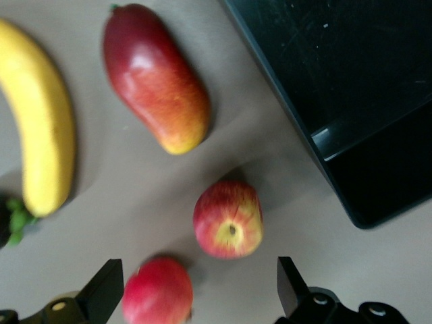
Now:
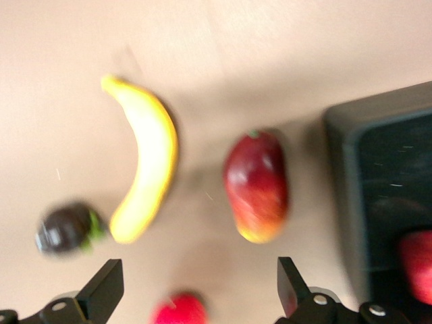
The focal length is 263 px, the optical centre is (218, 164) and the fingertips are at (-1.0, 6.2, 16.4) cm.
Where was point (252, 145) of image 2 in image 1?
[122, 19]
